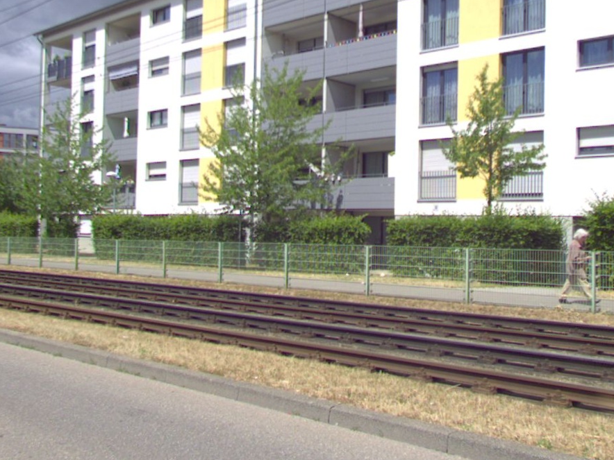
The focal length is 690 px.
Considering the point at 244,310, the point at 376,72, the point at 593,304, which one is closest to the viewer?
the point at 593,304

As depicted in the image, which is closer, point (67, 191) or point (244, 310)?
point (244, 310)

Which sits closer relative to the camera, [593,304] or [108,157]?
[593,304]

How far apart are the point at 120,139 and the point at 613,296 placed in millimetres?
33197

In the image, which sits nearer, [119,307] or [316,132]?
[119,307]

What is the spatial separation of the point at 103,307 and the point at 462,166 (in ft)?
36.3

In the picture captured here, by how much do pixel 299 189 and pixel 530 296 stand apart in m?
12.6

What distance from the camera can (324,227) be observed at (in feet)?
75.7

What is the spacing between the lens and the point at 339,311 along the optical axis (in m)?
13.8

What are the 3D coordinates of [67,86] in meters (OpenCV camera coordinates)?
(-15.87, -9.26, 45.98)

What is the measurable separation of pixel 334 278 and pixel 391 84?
12479 mm

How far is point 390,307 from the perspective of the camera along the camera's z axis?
43.3 ft

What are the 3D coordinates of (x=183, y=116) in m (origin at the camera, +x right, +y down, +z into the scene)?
(-6.39, -5.73, 35.77)

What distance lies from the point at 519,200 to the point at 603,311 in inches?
455

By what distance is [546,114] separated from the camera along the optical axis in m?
22.4

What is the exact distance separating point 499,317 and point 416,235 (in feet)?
29.9

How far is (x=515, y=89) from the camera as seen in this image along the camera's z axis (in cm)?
2325

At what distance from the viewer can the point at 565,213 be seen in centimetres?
2193

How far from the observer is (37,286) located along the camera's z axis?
1913 cm

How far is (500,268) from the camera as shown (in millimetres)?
18859

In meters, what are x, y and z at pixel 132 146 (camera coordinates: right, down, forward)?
(-9.73, -4.58, 38.65)

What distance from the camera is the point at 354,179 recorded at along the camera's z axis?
30.4 m

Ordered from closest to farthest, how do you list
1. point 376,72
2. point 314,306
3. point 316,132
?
point 314,306, point 316,132, point 376,72
